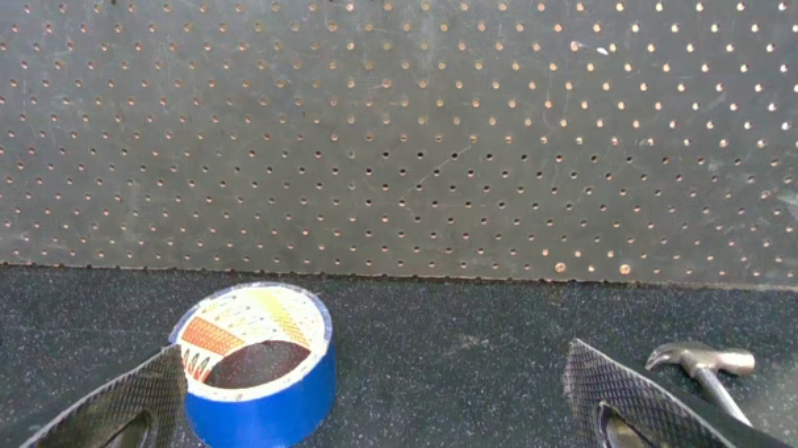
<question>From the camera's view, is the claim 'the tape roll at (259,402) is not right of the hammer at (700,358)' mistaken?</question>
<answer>no</answer>
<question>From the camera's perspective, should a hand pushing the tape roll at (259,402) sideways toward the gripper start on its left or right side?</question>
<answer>left</answer>
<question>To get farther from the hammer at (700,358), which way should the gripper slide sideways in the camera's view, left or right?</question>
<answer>left</answer>
